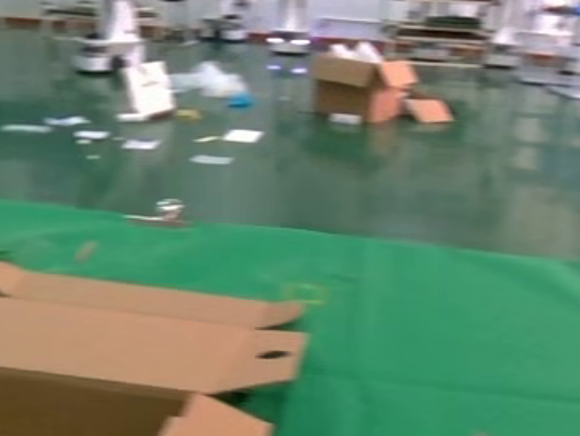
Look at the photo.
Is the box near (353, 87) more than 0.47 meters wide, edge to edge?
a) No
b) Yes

a) No

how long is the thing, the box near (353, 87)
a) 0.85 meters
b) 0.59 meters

b) 0.59 meters

